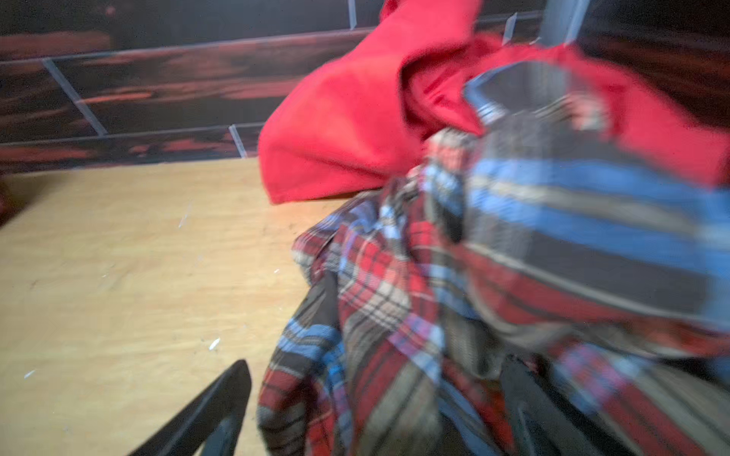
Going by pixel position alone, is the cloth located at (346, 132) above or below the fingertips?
above
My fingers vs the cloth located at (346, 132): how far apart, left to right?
0.016 meters to the left
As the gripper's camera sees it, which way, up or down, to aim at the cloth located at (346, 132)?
up
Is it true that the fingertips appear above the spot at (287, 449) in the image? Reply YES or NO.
YES
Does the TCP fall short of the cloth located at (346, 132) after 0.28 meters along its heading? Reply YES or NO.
NO
